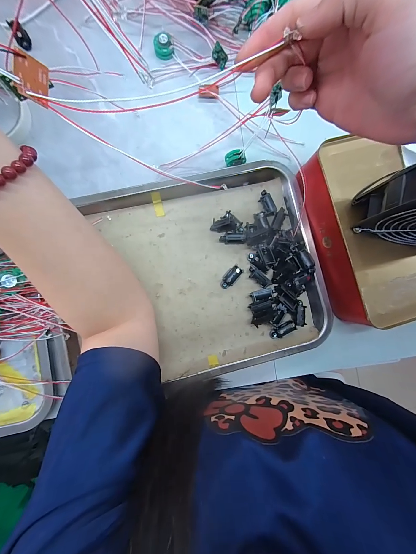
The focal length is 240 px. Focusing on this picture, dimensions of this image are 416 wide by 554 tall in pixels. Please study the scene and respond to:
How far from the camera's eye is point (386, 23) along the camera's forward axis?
114 millimetres

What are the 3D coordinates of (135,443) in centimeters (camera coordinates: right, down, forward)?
(-5.8, 13.4, 18.9)

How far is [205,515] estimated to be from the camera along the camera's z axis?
0.153 metres

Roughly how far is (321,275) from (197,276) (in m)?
0.169

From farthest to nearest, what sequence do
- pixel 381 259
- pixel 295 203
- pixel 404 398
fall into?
pixel 404 398 → pixel 295 203 → pixel 381 259

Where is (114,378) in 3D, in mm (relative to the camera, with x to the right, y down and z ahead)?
(-84, 92, 214)

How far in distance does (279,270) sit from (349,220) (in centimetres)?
10.2

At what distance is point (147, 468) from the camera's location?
0.576 feet

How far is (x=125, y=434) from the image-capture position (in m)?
0.192

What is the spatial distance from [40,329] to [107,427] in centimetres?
16.4

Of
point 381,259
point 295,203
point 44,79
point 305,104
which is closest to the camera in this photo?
point 44,79

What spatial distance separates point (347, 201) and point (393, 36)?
0.629 feet

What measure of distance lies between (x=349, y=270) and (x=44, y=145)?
0.434 metres

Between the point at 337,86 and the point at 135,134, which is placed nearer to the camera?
the point at 337,86

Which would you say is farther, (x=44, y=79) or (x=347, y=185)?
(x=347, y=185)

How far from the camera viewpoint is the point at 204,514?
0.502 ft

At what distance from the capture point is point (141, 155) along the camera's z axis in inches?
13.02

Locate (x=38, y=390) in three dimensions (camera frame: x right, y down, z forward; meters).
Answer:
(-0.215, 0.145, 0.300)

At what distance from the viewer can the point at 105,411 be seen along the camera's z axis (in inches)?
7.86

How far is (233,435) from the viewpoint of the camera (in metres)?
0.191

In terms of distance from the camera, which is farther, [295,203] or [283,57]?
[295,203]

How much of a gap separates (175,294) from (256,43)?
0.257 metres

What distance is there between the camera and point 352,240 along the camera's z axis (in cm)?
28.3
